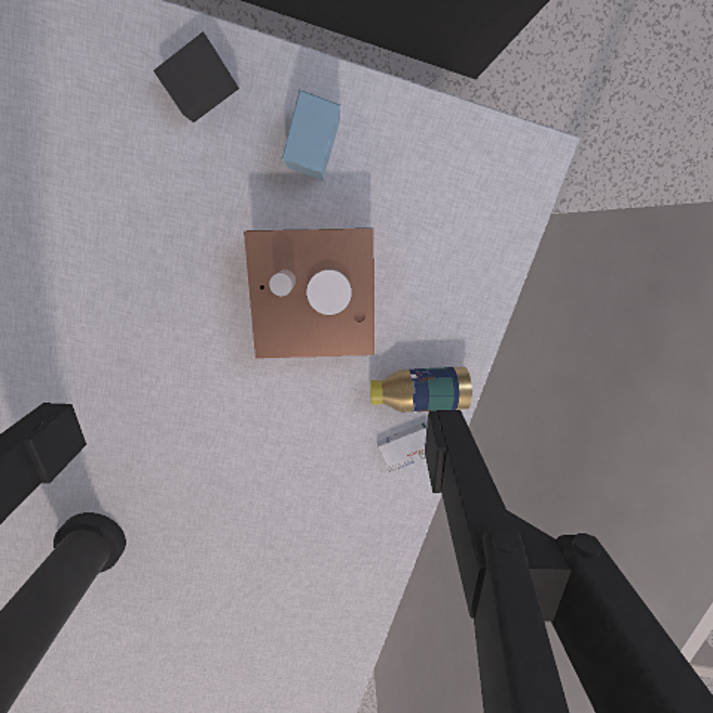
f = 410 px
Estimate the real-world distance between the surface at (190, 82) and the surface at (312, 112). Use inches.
5.0
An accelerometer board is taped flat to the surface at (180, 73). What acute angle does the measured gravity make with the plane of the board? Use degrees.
90
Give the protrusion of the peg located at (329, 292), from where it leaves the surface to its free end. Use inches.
0.4
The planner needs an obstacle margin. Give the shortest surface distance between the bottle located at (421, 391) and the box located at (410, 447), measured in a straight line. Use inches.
1.3
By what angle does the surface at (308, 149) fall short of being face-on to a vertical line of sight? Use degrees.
0
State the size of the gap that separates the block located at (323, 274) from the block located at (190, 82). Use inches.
4.9
